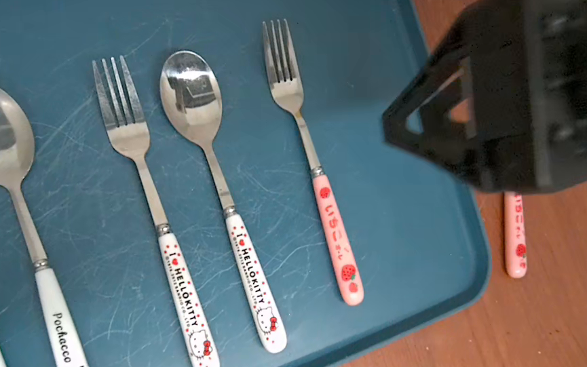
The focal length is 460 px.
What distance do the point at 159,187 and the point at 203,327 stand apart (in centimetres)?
8.2

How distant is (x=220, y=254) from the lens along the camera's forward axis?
0.274m

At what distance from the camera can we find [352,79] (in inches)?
13.25

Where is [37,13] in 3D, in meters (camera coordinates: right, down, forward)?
(-0.149, -0.090, 0.273)

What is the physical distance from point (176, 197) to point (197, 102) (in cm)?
5.4

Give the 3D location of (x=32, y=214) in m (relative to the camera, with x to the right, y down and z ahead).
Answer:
(-0.143, 0.017, 0.243)

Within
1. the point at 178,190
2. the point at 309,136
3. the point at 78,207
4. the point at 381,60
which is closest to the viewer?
the point at 78,207

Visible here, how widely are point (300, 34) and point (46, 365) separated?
251 mm

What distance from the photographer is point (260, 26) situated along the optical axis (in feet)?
1.056

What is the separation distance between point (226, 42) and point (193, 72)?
1.46 inches

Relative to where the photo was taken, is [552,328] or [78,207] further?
[552,328]

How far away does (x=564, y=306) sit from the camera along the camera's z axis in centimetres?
36.8

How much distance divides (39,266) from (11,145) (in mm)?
62

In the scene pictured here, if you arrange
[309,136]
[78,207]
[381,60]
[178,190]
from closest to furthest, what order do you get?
[78,207], [178,190], [309,136], [381,60]

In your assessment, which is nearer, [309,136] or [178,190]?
[178,190]

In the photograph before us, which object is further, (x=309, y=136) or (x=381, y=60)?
(x=381, y=60)

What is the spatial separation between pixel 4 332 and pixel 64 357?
3.6 cm

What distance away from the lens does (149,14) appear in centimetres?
29.6

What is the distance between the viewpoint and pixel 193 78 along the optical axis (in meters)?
0.284

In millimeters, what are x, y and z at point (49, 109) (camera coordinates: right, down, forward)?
(-139, -38, 261)

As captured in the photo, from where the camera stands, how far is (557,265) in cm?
37.3

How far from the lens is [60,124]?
0.855 feet

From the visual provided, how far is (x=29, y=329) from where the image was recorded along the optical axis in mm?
228
